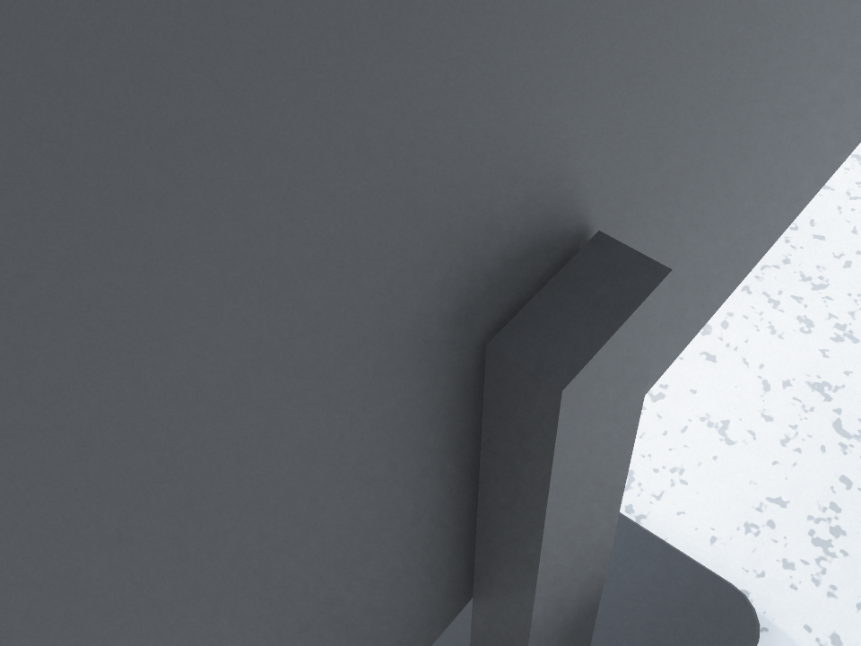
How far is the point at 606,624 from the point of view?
0.581 metres

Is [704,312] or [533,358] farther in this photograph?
[704,312]

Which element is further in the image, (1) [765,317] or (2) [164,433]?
(1) [765,317]

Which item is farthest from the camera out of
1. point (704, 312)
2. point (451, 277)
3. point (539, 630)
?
point (704, 312)

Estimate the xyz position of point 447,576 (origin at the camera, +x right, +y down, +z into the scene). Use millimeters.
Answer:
(6, 85, 420)

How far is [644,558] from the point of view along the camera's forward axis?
603 millimetres

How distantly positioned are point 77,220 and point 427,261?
11.5 centimetres

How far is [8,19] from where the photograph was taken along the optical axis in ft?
0.519

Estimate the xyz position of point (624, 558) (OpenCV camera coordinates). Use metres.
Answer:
(0.093, 0.113, 0.603)

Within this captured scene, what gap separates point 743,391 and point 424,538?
0.344 metres

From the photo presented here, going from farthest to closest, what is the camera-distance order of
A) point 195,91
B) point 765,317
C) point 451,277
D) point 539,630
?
point 765,317 → point 539,630 → point 451,277 → point 195,91

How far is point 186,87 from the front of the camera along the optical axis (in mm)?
192

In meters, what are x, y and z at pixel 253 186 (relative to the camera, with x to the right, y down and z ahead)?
(-0.031, -0.024, 0.219)

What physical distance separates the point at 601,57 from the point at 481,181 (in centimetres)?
4.9

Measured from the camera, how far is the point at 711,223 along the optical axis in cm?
46.9

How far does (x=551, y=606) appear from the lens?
44.4 cm

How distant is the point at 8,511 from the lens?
0.208 m

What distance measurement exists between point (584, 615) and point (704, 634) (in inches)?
4.15

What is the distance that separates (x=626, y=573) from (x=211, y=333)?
40.7 cm

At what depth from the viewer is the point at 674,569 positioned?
599 mm

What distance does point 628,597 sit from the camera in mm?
590

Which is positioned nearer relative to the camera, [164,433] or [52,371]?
[52,371]

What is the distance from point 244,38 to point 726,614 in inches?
18.04
